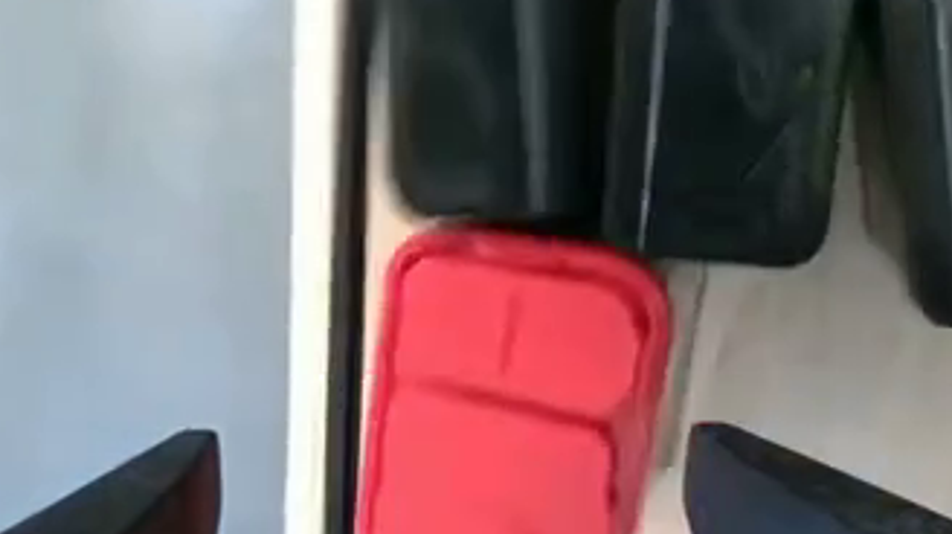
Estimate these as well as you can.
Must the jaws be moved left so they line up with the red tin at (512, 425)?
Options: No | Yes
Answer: No
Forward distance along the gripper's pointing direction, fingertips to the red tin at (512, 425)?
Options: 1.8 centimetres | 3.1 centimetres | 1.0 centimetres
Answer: 3.1 centimetres
